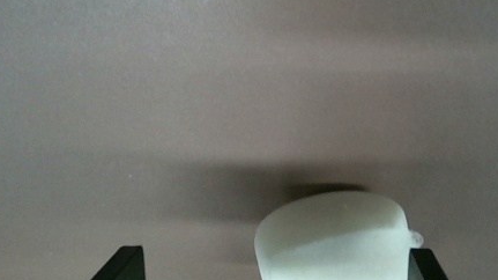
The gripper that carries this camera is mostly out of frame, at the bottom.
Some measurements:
Please state the horizontal and vertical adjustment that aligns the gripper's axis with the bun @ (333, 252).
(A) left 2.1 cm; up 0.6 cm
(B) right 2.1 cm; up 0.6 cm
B
camera to the bun @ (333, 252) distance pls
(A) 9.8 cm
(B) 16.8 cm
B
